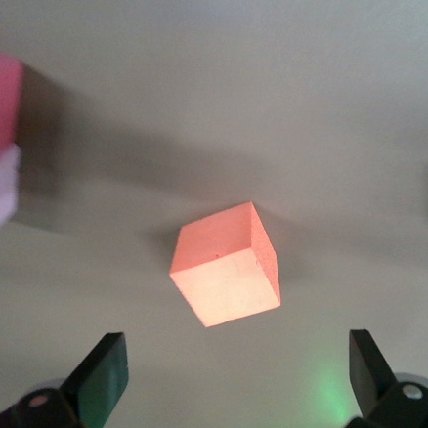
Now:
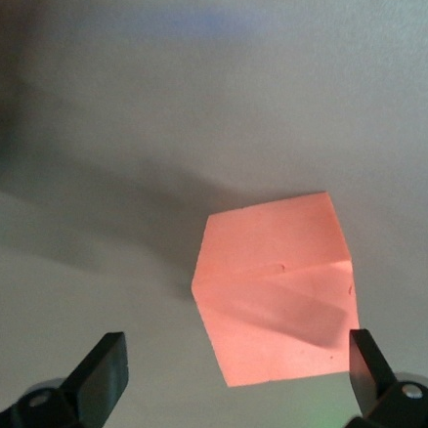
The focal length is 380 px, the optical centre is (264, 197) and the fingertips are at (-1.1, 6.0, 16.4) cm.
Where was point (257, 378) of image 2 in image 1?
[221, 320]
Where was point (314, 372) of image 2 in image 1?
[253, 312]
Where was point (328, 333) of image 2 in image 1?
[252, 289]
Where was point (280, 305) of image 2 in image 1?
[221, 277]
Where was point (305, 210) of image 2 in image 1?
[235, 216]
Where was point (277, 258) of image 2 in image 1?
[214, 250]
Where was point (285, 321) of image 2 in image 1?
[227, 286]
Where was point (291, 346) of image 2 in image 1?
[235, 299]
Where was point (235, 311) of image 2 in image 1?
[198, 284]
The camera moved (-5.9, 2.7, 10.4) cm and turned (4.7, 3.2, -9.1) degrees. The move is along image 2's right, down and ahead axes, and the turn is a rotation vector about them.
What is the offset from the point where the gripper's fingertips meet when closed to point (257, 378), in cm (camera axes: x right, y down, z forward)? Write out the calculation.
Match in image 1: (221, 320)
Lens distortion: small
Corrected for the turn = (221, 320) rotated by (-4.7, -3.2, 9.1) degrees = (176, 346)
Shift in x = 176 - 257 = -81 px
Pixels from centre = 176 - 264 = -88 px
Depth = (focal length * move right - pixels from centre * move ahead) / shift = (380 * (-5.9) - (-88) * 10.4) / (-81) = (-2242 - (-915.2)) / (-81) = -1326.8 / (-81) = 16.4 cm
Right of the camera = (x - centre x) * depth / focal length = (257 - 264) * 16.4 / 380 = -0.3 cm
Down from the camera = (y - centre y) * depth / focal length = (378 - 197) * 16.4 / 380 = 7.8 cm
Offset = (right, down, depth) - fingertips = (-0.3, 7.8, 16.4) - (-1.1, 6.0, 16.4) = (0.8, 1.8, 0.0) cm
Between the fingers? no
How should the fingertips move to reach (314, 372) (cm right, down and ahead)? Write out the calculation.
Match in image 1: (253, 312)
Lens distortion: small
Corrected for the turn = (253, 312) rotated by (-4.7, -3.2, 9.1) degrees = (210, 342)
Shift in x = 210 - 314 = -104 px
Pixels from centre = 210 - 264 = -54 px
Depth = (focal length * move right - pixels from centre * move ahead) / shift = (380 * (-5.9) - (-54) * 10.4) / (-104) = (-2242 - (-561.6)) / (-104) = -1680.4 / (-104) = 16.2 cm
Right of the camera = (x - centre x) * depth / focal length = (314 - 264) * 16.2 / 380 = 2.1 cm
Down from the camera = (y - centre y) * depth / focal length = (372 - 197) * 16.2 / 380 = 7.5 cm
Offset = (right, down, depth) - fingertips = (2.1, 7.5, 16.2) - (-1.1, 6.0, 16.4) = (3.2, 1.5, -0.2) cm
Between the fingers? maybe
